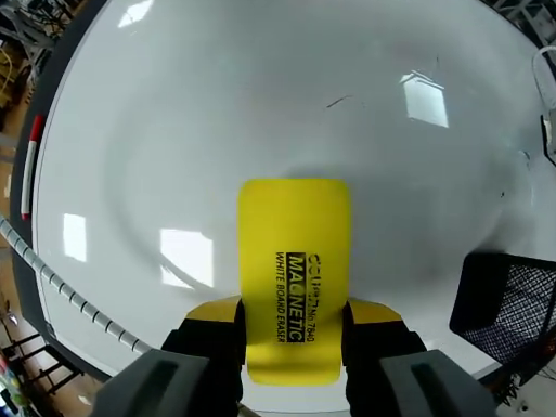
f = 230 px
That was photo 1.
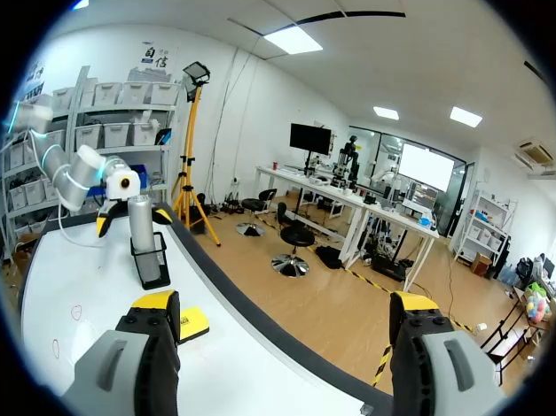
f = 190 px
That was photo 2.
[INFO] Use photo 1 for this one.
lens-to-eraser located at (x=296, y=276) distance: 9.2 centimeters
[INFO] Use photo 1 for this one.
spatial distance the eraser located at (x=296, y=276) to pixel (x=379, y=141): 11.3 centimeters
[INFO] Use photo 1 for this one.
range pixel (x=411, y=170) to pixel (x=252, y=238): 12.4 centimeters
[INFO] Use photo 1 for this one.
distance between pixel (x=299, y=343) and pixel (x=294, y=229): 5.2 centimeters
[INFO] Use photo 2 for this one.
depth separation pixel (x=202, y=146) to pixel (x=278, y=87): 60.2 centimeters
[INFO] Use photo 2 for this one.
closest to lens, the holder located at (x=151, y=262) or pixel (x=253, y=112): the holder located at (x=151, y=262)
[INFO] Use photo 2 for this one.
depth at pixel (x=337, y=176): 307.3 centimeters
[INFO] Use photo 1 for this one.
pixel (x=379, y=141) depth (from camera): 14.5 centimeters
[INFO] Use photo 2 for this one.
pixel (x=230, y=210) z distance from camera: 278.5 centimeters
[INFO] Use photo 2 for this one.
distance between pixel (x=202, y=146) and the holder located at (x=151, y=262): 246.8 centimeters
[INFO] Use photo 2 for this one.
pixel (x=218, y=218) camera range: 251.7 centimeters
